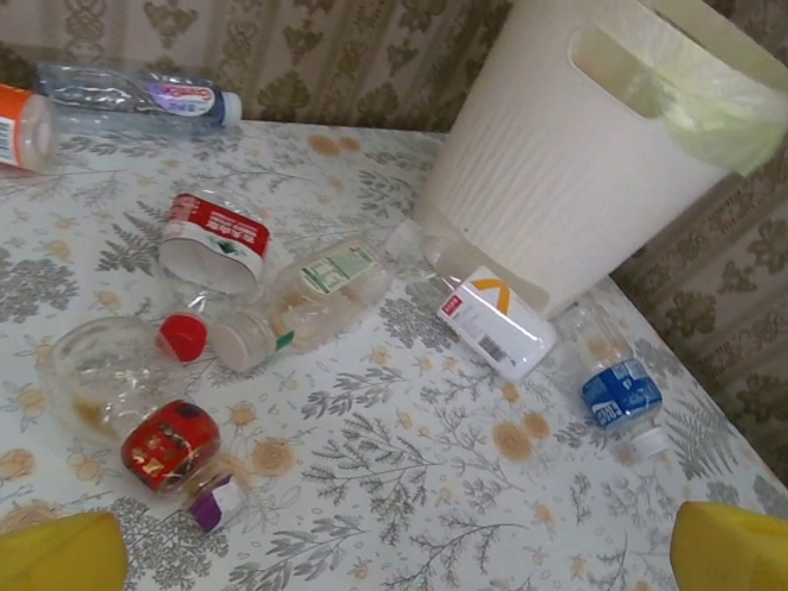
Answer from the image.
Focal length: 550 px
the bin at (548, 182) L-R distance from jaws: 5.5 inches right
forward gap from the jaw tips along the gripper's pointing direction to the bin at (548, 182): 16.1 inches
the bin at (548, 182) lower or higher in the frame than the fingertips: higher
